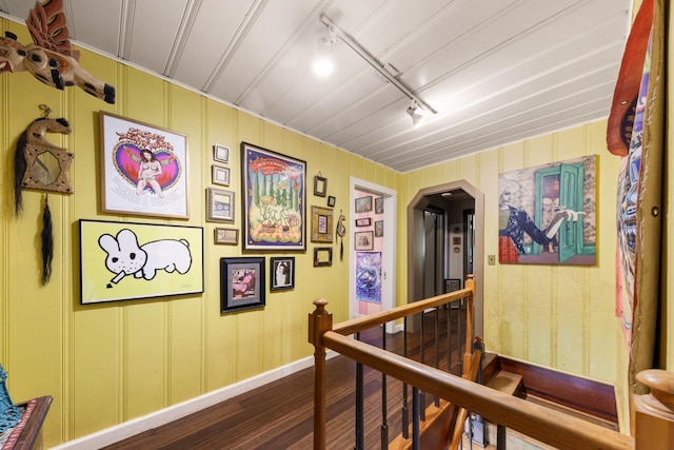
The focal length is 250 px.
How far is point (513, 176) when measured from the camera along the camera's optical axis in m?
2.84

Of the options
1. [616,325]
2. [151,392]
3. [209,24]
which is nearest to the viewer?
[209,24]

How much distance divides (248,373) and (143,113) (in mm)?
2206

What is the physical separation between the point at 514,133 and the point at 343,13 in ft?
7.50

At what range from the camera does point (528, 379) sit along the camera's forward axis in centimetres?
266

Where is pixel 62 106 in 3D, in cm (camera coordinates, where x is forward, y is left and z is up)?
(149, 162, 70)

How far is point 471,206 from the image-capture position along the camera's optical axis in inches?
213

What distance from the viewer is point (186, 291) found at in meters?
1.89

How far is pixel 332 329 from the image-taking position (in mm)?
1170

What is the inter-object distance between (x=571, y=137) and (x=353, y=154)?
2259mm

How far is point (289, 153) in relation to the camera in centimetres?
260

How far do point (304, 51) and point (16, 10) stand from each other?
4.91ft

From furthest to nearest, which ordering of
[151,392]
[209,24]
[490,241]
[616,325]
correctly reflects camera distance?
[490,241] > [616,325] > [151,392] > [209,24]

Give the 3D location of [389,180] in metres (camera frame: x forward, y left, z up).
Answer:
(3.82, -0.79, 0.67)

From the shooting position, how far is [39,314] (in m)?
1.40

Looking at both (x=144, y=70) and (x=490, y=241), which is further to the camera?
(x=490, y=241)

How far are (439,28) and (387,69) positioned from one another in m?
0.39

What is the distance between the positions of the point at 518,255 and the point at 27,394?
3970 millimetres

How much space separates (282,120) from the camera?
8.09ft

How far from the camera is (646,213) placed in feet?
1.82

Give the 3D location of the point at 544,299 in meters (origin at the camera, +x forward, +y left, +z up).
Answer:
(2.61, -2.15, -0.77)

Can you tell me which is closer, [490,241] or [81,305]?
[81,305]

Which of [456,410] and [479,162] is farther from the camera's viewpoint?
[479,162]
